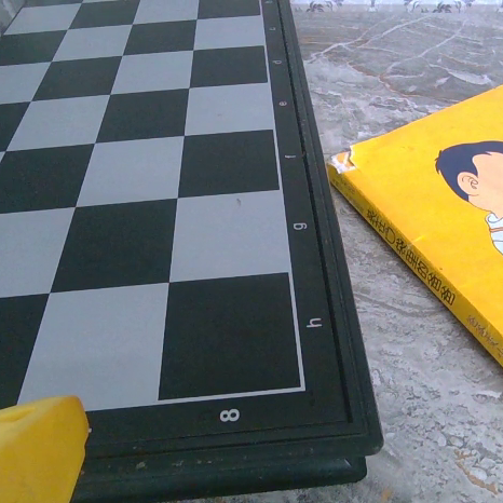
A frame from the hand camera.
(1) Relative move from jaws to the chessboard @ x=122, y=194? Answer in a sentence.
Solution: It needs 0.064 meters to the left, 0.023 meters up and 0.087 meters forward.
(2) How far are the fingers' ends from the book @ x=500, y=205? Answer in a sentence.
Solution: The book @ x=500, y=205 is 0.144 meters away.
